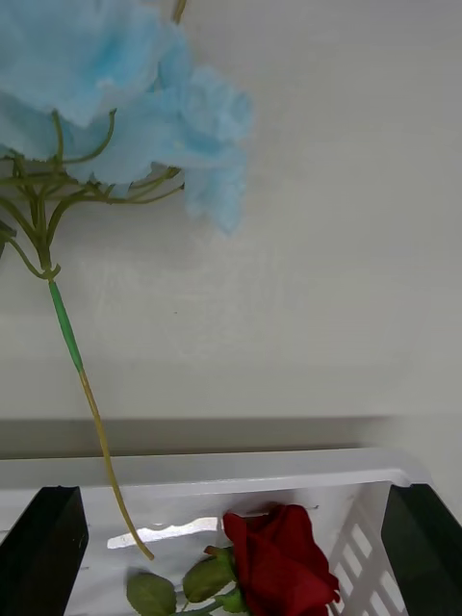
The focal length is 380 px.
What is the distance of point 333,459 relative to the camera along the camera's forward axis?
0.257 m

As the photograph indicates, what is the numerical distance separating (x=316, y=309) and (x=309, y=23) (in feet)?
0.486

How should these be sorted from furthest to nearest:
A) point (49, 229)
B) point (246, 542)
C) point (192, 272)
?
point (246, 542)
point (192, 272)
point (49, 229)

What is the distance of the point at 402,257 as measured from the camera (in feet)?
0.770

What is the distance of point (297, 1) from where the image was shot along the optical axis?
166 millimetres

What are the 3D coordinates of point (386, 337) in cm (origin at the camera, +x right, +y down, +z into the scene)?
(11.0, 1.9, 26.0)

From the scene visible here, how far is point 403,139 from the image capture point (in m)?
0.203

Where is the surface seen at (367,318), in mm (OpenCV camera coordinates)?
(93, 6, 249)

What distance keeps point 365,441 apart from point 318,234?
7.14 inches

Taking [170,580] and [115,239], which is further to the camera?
[170,580]

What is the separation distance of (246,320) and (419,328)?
4.96 inches

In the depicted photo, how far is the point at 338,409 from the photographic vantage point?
0.279 meters

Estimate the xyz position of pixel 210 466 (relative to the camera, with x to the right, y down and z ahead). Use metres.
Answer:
(-0.010, 0.098, 0.235)

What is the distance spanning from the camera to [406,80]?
7.48 inches

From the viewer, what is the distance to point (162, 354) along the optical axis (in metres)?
0.229

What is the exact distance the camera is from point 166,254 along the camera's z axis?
20.3 cm

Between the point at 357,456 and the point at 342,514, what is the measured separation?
0.314 ft

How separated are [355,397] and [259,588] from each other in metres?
0.143

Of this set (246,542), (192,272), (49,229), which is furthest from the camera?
(246,542)

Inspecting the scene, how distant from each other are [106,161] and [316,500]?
0.295 metres

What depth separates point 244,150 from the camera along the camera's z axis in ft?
0.620

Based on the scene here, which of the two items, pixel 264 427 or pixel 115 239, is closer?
pixel 115 239

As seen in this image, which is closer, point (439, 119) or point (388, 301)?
point (439, 119)
